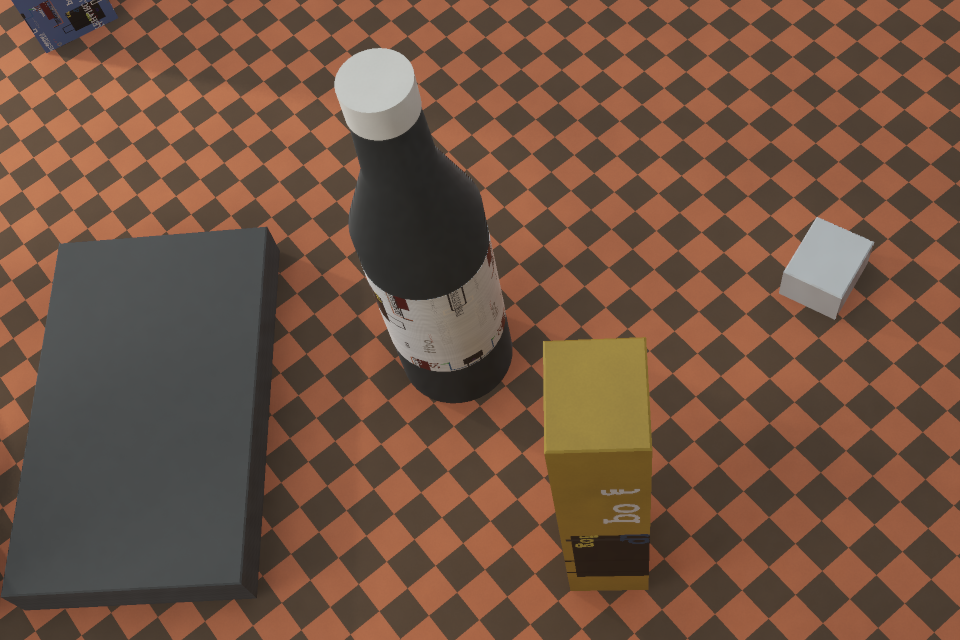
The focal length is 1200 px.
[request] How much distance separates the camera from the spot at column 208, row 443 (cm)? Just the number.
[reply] 60.7
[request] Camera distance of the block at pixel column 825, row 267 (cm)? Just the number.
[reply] 61.6
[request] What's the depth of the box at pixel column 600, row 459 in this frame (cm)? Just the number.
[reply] 42.1
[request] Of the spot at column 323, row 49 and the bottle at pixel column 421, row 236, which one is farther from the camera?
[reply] spot at column 323, row 49
